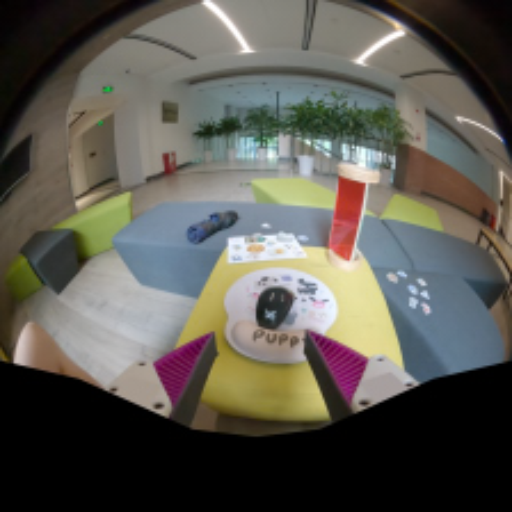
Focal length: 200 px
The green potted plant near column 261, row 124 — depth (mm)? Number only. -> 5215
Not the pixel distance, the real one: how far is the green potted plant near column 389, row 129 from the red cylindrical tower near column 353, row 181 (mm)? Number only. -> 4328
